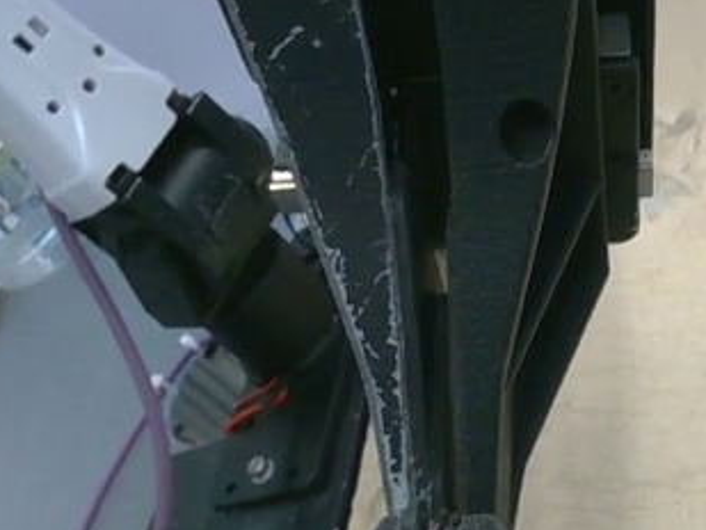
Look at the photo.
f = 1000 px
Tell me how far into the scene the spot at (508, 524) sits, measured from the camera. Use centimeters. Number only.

16.6

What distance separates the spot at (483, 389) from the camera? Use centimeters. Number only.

15.3

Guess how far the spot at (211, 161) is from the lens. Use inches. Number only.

18.2

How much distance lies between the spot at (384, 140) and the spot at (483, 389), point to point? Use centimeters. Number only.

4.1

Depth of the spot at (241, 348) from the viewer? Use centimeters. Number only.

51.6

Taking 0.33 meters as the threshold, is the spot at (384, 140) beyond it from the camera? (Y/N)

N

